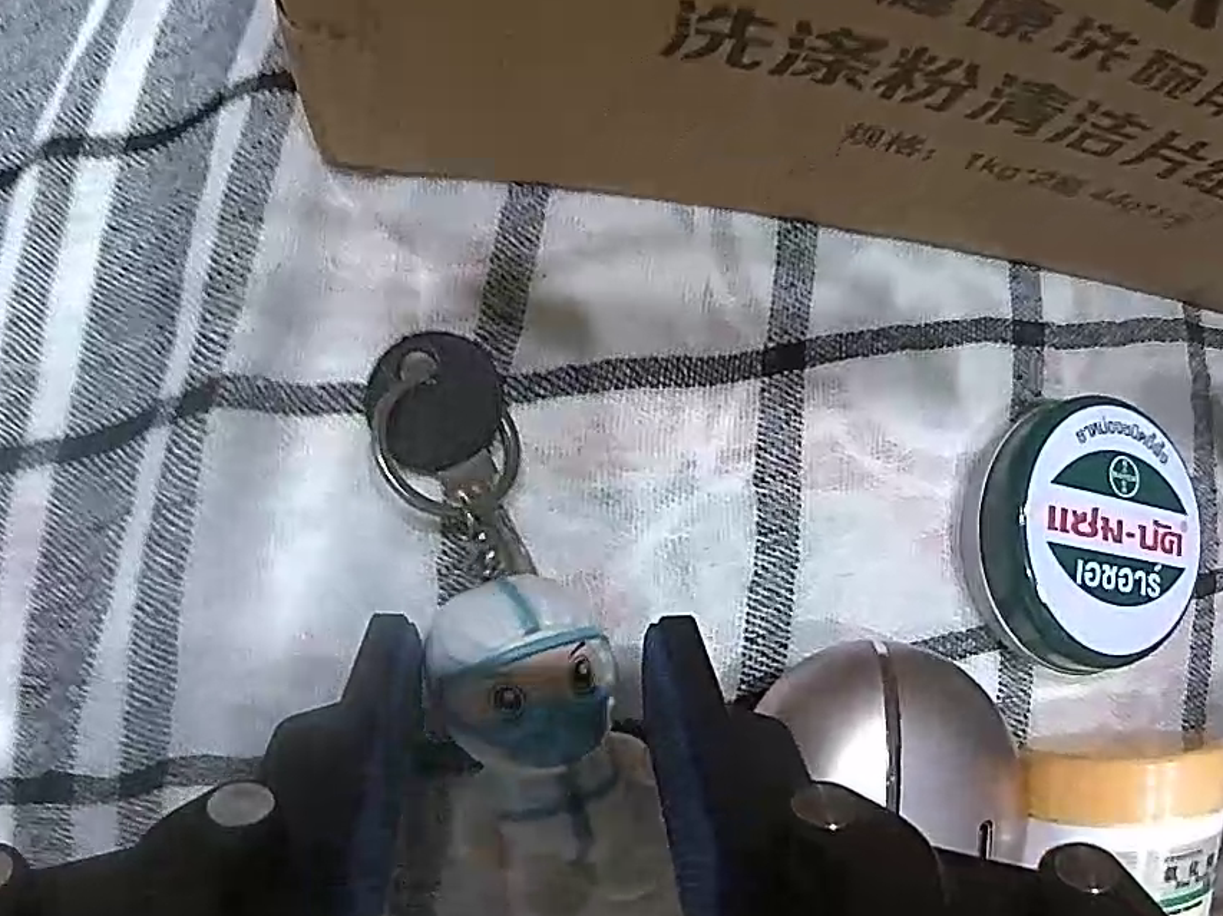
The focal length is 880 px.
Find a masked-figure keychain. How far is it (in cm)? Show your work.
Pixel: (521, 660)
Opposite edges: (426, 645), (587, 607)
Size in the image = sqrt((587 - 426)^2 + (645 - 607)^2) = 165 px
Physical size: about 2.1 cm
Distance from the camera = focal length * physical size / size in the image = 880 * 2.1 / 165 = 11.2 cm
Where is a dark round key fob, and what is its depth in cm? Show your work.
Pixel: (449, 420)
Opposite edges: (386, 431), (492, 365)
Size in the image = sqrt((492 - 386)^2 + (431 - 365)^2) = 125 px
Physical size: about 2.0 cm
Distance from the camera = focal length * physical size / size in the image = 880 * 2.0 / 125 = 14.1 cm
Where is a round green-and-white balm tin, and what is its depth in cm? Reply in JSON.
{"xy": [1086, 523], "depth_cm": 12.6}
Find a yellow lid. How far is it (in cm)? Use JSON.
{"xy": [1094, 776], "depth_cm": 10.4}
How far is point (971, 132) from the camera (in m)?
0.11
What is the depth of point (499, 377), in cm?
13.9
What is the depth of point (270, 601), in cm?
13.1
